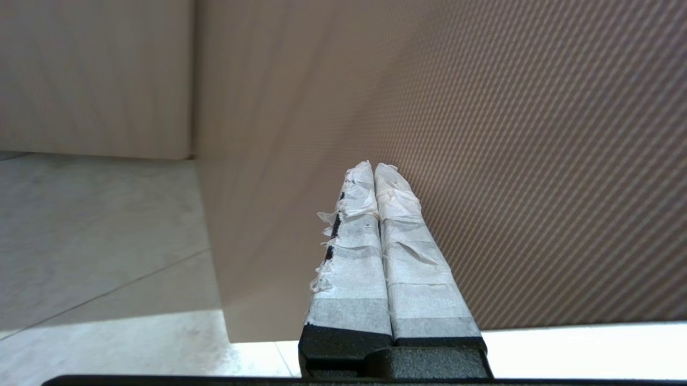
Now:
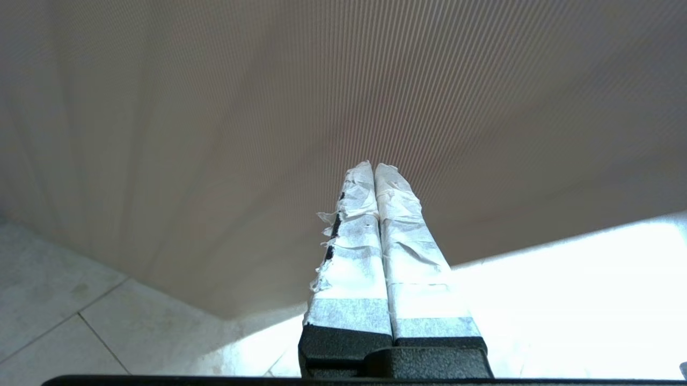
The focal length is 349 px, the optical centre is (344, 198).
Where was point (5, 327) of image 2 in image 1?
[181, 238]
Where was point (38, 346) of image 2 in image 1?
[198, 258]
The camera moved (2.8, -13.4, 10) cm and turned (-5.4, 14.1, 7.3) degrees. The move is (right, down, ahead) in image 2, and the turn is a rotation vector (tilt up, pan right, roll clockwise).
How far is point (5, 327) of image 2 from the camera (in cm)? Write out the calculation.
Same point in image 1: (181, 238)
Lens distortion: small
Without the rotation = (181, 238) rotated by (5.4, -14.1, -7.3) degrees = (69, 238)
Parallax in y = 238 - 327 = -89 px
Pixels from centre = 238 - 198 = 40 px
Depth = (focal length · move down - pixels from centre · move ahead) / parallax = (349 · (-13.4) - 40 · 10) / (-89) = (-4676.6 - 400) / (-89) = -5076.6 / (-89) = 57.0 cm
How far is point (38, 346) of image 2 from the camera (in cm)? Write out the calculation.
Same point in image 1: (198, 258)
Lens distortion: small
Without the rotation = (198, 258) rotated by (5.4, -14.1, -7.3) degrees = (95, 257)
Parallax in y = 257 - 346 = -89 px
Pixels from centre = 257 - 198 = 59 px
Depth = (focal length · move down - pixels from centre · move ahead) / parallax = (349 · (-13.4) - 59 · 10) / (-89) = (-4676.6 - 590) / (-89) = -5266.6 / (-89) = 59.2 cm
